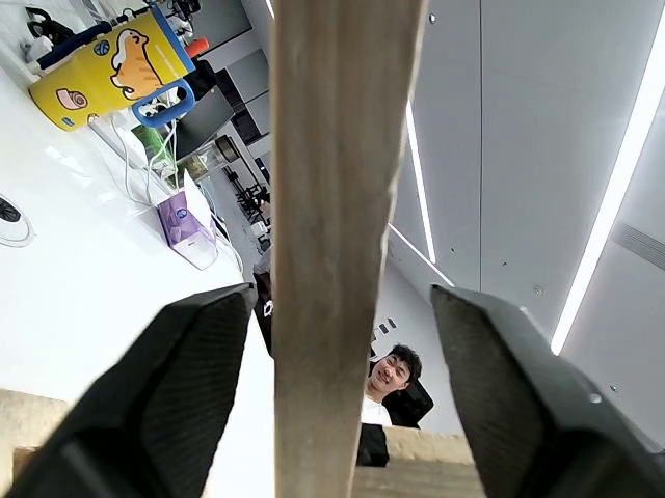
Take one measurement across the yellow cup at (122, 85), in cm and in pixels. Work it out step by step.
Physical size ~ 20.0 cm
Endpoints: (56, 124), (183, 50)
Size in pixels = sqrt((183 - 56)**2 + (124 - 50)**2) = 147 px
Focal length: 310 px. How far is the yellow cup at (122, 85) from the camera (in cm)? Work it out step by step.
Depth = focal length * physical size / size in pixels = 310 * 20.0 / 147 = 42.2 cm
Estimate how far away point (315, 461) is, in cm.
9.6
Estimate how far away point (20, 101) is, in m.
0.371
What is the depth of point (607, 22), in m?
1.527
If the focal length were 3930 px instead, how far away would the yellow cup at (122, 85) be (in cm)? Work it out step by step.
Depth = focal length * physical size / size in pixels = 3930 * 20.0 / 147 = 534.7 cm
